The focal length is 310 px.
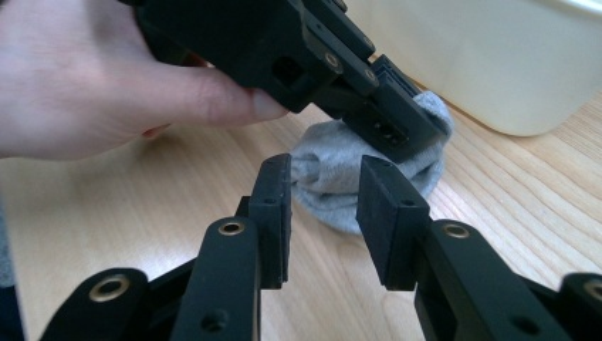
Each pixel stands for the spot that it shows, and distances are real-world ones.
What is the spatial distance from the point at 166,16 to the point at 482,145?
0.161 m

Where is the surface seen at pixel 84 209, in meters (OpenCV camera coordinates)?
(-0.118, 0.022, 0.168)

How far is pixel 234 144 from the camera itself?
0.181m

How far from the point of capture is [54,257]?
15.5 cm

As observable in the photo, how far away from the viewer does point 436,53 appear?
162 millimetres

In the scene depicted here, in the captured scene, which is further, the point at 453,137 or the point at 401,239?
the point at 453,137

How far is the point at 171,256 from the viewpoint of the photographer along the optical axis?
0.150m

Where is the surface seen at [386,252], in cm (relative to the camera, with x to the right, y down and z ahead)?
(2.2, 2.1, 7.8)

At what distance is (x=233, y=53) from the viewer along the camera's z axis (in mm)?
85

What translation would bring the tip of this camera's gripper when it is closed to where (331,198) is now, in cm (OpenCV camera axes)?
(0.6, 0.6, 3.2)

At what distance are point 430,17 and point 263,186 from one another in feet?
0.418

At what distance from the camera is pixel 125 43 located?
0.101 metres

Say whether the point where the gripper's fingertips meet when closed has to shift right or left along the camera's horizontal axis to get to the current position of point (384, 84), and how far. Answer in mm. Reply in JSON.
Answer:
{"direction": "right", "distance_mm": 21}

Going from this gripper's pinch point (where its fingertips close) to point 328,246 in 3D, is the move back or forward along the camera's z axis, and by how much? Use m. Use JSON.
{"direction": "forward", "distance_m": 0.033}

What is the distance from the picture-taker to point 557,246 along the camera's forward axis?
0.448 feet

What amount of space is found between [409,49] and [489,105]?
0.053 metres

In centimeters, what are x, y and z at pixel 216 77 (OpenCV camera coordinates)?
(-2.7, -3.0, 10.1)

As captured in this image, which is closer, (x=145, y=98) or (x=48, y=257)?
(x=145, y=98)

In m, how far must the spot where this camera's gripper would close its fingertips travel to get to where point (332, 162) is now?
0.018

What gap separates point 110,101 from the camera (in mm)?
102

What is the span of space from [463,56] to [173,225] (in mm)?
168

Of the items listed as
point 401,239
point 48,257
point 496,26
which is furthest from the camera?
point 48,257

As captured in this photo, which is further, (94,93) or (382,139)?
(382,139)

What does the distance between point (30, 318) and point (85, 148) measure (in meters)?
0.091

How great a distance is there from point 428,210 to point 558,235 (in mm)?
111

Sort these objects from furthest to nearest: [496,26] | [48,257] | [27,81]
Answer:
1. [48,257]
2. [496,26]
3. [27,81]

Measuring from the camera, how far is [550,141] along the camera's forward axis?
0.163 m
